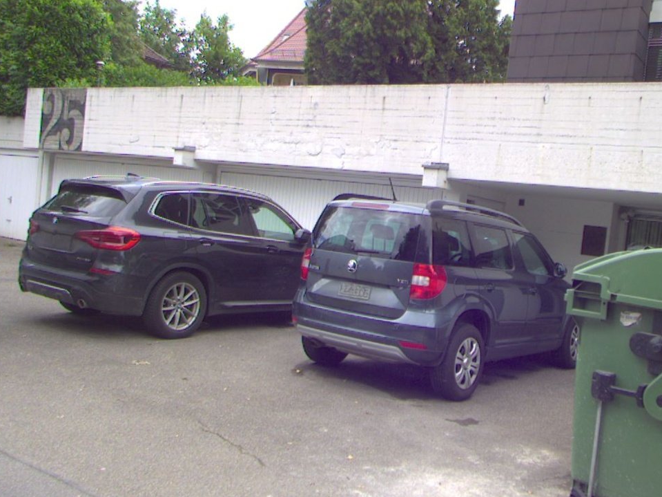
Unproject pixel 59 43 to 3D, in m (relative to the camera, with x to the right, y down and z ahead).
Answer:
(-6.10, -4.48, 16.43)

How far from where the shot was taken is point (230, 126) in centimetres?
1251

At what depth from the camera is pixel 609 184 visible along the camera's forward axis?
8.36 metres

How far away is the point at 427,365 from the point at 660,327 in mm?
2931

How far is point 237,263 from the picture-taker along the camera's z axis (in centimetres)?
801

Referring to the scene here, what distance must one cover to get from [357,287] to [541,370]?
282 centimetres

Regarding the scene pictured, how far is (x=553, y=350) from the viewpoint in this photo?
7586 mm

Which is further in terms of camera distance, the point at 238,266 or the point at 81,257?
the point at 238,266

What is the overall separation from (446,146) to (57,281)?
539 cm

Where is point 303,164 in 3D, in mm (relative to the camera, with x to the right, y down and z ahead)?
(-434, -1327, 11461)

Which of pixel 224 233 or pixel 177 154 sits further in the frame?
pixel 177 154

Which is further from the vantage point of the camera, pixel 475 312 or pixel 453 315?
pixel 475 312

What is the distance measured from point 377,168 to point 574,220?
3.38 meters

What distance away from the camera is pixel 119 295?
23.0 ft

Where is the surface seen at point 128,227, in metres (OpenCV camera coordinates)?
(-1.99, -0.20, 7.09)

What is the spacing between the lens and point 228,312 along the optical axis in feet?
26.5

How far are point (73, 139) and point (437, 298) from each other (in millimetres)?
11899

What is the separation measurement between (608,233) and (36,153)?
1350 cm

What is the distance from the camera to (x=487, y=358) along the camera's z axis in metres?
6.17

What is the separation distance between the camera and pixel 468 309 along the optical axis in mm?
5739

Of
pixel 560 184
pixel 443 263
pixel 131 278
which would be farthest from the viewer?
pixel 560 184

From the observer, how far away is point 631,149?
818 cm

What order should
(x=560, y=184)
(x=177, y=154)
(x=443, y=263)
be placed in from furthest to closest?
(x=177, y=154)
(x=560, y=184)
(x=443, y=263)
